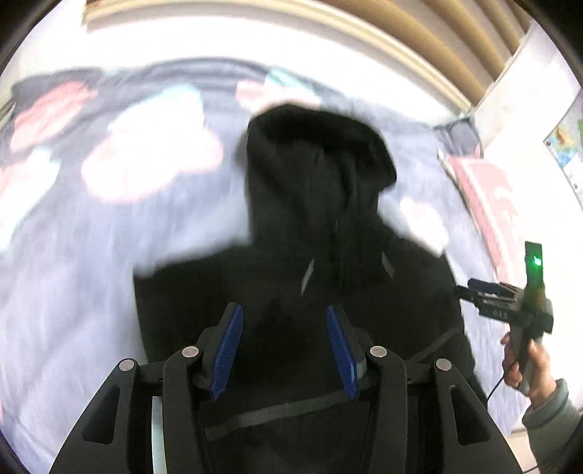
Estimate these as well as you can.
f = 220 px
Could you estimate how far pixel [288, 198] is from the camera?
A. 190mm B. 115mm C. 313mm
C
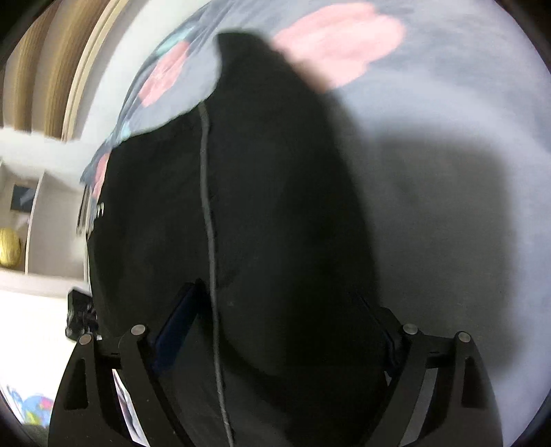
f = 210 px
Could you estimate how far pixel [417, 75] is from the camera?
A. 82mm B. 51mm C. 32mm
A
